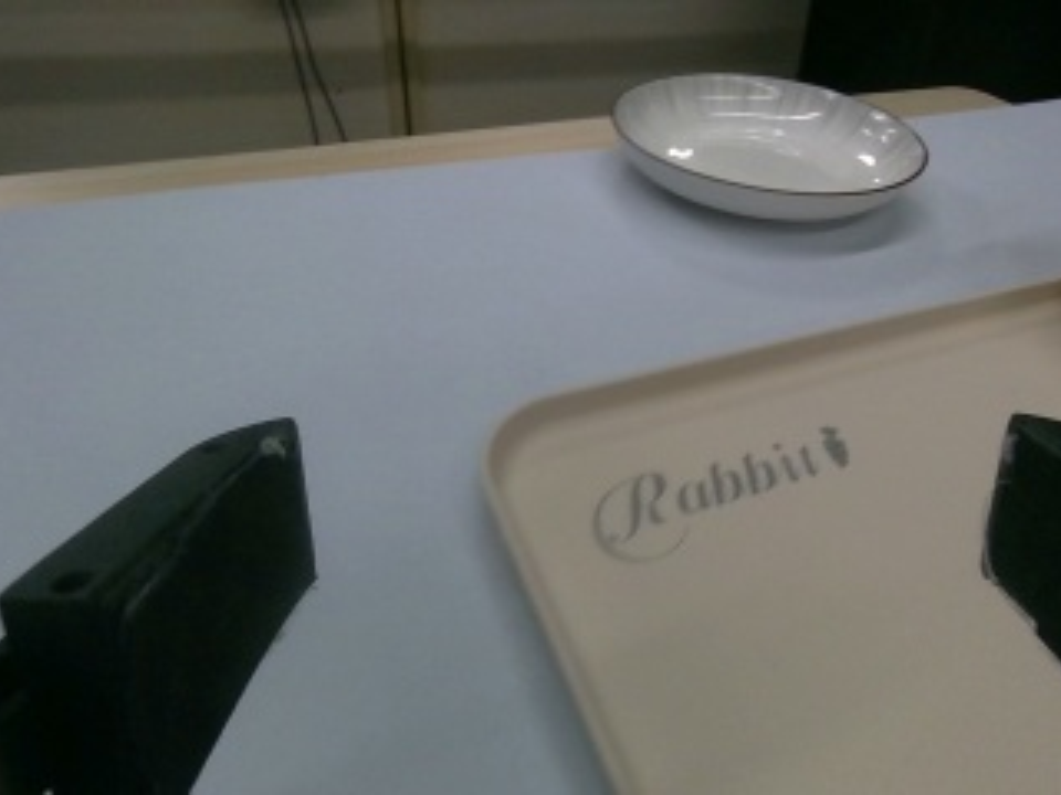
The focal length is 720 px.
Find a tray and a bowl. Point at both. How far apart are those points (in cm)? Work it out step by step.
Tray: at (737, 495), depth: about 23.8 cm
Bowl: at (767, 147), depth: about 46.3 cm
Gap across the image: about 20.6 cm
Depth gap = 46.3 - 23.8 = 22.5 cm
Total distance = sqrt(gap across the image^2 + depth gap^2) = sqrt(20.6^2 + 22.5^2) = 30.5 cm
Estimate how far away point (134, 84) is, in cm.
123.7
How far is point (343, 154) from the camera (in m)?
0.48
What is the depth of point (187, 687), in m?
0.06
